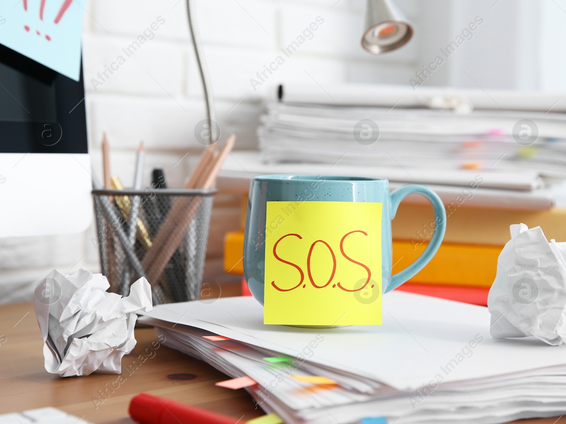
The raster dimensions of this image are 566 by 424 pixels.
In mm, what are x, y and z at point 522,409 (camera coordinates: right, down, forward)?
(154, 127, 357)

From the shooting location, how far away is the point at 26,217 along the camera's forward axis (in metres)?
0.52

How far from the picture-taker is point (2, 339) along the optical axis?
549 millimetres

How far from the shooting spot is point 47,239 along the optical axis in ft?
2.66

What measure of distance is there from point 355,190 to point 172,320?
0.19 metres

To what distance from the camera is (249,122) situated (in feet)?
3.25

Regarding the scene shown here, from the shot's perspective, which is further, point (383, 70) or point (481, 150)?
point (383, 70)

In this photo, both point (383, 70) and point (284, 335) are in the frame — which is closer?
point (284, 335)

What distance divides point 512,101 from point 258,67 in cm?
43

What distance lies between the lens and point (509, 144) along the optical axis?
31.0 inches

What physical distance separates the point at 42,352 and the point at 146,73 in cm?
51

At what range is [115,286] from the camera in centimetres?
62

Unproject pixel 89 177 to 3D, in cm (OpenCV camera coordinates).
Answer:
(-20, -3, 57)

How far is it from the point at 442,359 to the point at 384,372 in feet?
0.19

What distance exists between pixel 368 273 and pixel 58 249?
0.54 meters

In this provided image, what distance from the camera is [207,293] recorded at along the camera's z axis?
32.0 inches

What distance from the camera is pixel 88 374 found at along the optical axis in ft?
1.45

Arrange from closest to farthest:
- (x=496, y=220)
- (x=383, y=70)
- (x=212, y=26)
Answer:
(x=496, y=220), (x=212, y=26), (x=383, y=70)

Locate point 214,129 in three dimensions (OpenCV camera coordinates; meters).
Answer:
(-0.10, -0.12, 0.84)

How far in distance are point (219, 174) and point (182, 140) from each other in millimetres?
173

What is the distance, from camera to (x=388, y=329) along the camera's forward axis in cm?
46

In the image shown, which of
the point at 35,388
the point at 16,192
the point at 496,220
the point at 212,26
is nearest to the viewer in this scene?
the point at 35,388

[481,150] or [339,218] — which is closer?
[339,218]
